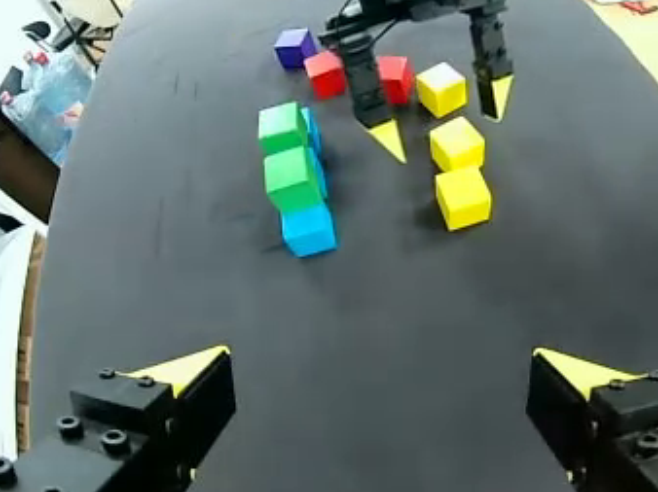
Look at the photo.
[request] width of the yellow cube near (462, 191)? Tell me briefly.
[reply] 3.4 cm or so.
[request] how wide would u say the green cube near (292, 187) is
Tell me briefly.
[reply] Around 3.2 cm across.
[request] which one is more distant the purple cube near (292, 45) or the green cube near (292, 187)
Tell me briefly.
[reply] The purple cube, by depth.
